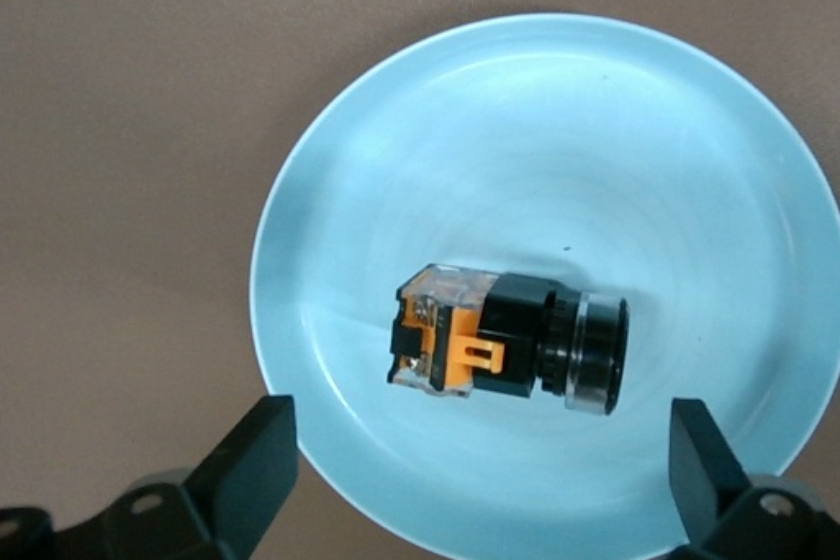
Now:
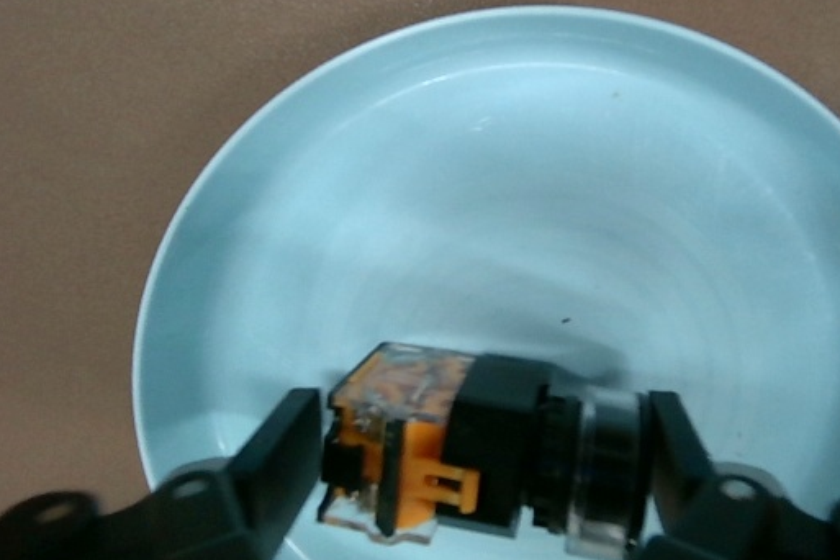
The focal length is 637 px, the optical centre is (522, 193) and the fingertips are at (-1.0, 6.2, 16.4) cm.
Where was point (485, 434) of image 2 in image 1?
[508, 319]
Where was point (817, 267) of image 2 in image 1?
[758, 210]
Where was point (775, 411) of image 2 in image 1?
[726, 320]
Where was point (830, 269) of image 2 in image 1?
[768, 212]
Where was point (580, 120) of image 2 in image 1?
[578, 96]
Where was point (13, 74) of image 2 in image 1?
[158, 61]
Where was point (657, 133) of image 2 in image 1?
[635, 106]
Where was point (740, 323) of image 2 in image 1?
[698, 251]
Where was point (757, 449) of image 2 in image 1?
[712, 349]
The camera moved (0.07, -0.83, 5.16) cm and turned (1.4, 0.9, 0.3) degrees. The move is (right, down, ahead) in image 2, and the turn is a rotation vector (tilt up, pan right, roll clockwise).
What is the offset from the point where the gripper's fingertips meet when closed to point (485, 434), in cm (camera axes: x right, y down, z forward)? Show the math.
Same point in image 1: (508, 319)
Lens distortion: small
Without the rotation = (508, 319) rotated by (-1.4, -0.9, -0.3) degrees = (499, 335)
Disparity in y = 335 - 434 = -99 px
Pixels from centre = 335 - 193 = 142 px
Depth = (focal length · move down - pixels from centre · move ahead) / disparity = (637 · (-0.83) - 142 · 5.16) / (-99) = (-528.71 - 732.72) / (-99) = -1261.43 / (-99) = 12.7 cm
Right of the camera = (x - centre x) · depth / focal length = (485 - 522) · 12.7 / 637 = -0.7 cm
Down from the camera = (y - centre y) · depth / focal length = (434 - 193) · 12.7 / 637 = 4.8 cm
Offset = (right, down, depth) - fingertips = (-0.7, 4.8, 12.7) - (-1.0, 6.2, 16.4) = (0.3, -1.4, -3.7) cm
Between the fingers? maybe
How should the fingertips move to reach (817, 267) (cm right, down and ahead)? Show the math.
Same point in image 1: (758, 210)
Lens distortion: small
Without the rotation = (758, 210) rotated by (-1.4, -0.9, -0.3) degrees = (747, 224)
Disparity in x = 747 - 817 = -70 px
Pixels from centre = 747 - 522 = 225 px
Depth = (focal length · move right - pixels from centre · move ahead) / disparity = (637 · 0.07 - 225 · 5.16) / (-70) = (44.59 - 1161) / (-70) = -1116.41 / (-70) = 15.9 cm
Right of the camera = (x - centre x) · depth / focal length = (817 - 522) · 15.9 / 637 = 7.4 cm
Down from the camera = (y - centre y) · depth / focal length = (267 - 193) · 15.9 / 637 = 1.8 cm
Offset = (right, down, depth) - fingertips = (7.4, 1.8, 15.9) - (-1.0, 6.2, 16.4) = (8.4, -4.4, -0.5) cm
Between the fingers? no
